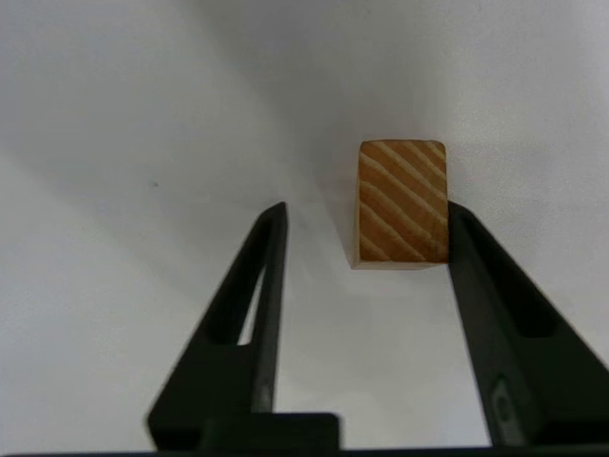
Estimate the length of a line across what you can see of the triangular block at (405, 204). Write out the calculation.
True span: about 2.6 cm
Endpoints: (355, 203), (447, 205)
Span in the image = sqrt((447 - 355)^2 + (205 - 203)^2) = 92 px
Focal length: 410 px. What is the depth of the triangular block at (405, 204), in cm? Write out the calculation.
Distance = focal length * true span / span in the image = 410 * 2.6 / 92 = 11.6 cm
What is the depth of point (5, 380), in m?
0.180
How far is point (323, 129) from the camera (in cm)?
11.7
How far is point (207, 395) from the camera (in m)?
0.076
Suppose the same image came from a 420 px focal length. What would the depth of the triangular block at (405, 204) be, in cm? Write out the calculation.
Distance = focal length * true span / span in the image = 420 * 2.6 / 92 = 11.9 cm
